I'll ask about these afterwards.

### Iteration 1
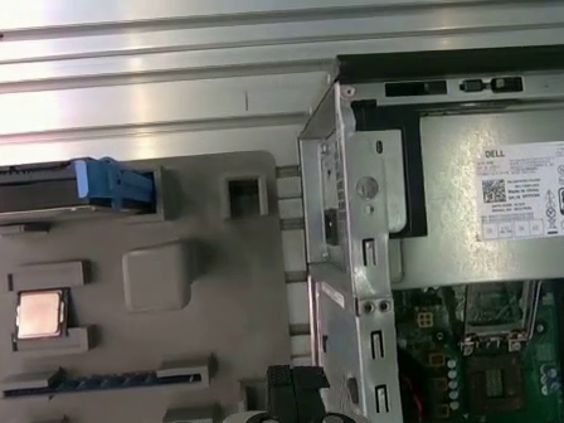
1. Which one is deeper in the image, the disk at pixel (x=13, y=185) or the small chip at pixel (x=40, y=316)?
The small chip
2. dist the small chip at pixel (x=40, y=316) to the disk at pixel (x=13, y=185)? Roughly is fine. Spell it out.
One hundred sixty-eight millimetres
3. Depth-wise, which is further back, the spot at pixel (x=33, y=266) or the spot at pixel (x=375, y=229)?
The spot at pixel (x=33, y=266)
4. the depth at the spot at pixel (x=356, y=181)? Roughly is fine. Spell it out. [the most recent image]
Two hundred nine millimetres

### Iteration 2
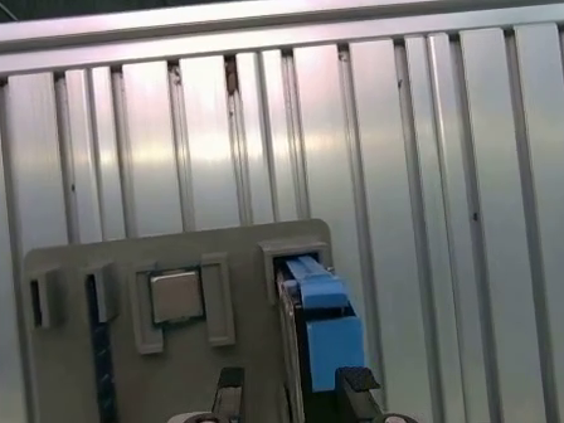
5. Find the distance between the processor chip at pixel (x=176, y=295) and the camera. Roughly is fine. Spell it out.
Three hundred twenty-six millimetres
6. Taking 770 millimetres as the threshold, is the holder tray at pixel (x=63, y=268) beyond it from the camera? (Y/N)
N
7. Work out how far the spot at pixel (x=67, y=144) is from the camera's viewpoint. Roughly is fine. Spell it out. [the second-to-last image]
Three hundred seventy millimetres
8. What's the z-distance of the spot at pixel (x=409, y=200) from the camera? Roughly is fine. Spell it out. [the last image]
Three hundred fifty-four millimetres
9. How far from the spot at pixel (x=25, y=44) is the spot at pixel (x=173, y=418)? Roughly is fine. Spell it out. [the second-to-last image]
Three hundred millimetres
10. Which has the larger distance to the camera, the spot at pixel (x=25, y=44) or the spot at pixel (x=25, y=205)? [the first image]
The spot at pixel (x=25, y=44)
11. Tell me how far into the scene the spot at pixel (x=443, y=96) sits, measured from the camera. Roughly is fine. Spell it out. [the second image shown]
Three hundred fifty-five millimetres
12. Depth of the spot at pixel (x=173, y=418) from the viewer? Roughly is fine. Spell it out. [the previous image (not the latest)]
Three hundred fifty-three millimetres
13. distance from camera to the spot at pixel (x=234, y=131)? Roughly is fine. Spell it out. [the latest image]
Three hundred fifty-three millimetres
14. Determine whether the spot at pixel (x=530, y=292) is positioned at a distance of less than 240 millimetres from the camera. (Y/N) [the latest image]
N
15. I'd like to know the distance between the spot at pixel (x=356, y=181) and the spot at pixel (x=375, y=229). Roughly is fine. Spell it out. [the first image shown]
Twenty-one millimetres
